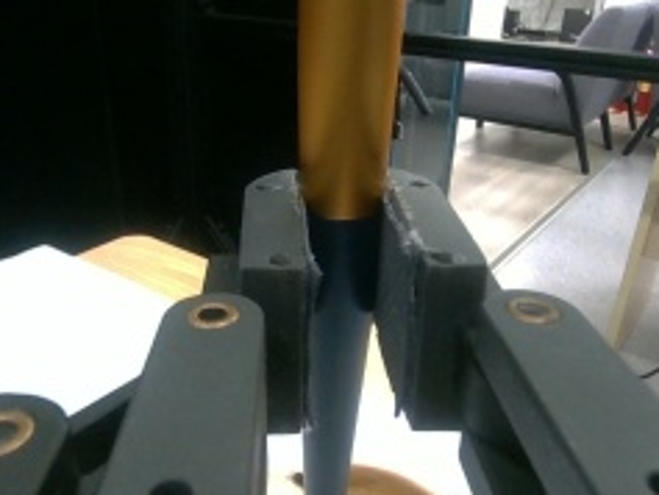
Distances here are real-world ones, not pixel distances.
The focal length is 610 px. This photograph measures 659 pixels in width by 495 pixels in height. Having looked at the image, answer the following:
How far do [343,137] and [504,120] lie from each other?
136.97 inches

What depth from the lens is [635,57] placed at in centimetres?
93.3

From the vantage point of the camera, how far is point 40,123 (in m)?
1.138

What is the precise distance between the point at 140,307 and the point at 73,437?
42.7 cm

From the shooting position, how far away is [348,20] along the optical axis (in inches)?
2.91

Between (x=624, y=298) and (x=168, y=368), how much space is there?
5.391 ft

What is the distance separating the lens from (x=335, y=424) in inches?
4.30

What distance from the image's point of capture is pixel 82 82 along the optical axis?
47.35 inches

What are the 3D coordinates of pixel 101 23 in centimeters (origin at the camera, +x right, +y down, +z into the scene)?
(-47.2, -46.3, 121.4)

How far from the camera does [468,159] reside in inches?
132.57

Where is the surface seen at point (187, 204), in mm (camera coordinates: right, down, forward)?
(-355, -107, 1491)

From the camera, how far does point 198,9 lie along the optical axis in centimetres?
129.3

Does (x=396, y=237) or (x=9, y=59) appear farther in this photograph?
(x=9, y=59)

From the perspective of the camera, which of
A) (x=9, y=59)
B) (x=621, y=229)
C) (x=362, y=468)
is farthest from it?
(x=621, y=229)

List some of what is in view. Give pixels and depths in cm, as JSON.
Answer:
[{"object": "orange shaft", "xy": [351, 62], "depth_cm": 7.6}]

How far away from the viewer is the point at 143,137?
1386 mm

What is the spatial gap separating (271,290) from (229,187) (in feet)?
4.774

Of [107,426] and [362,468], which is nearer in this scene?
[107,426]
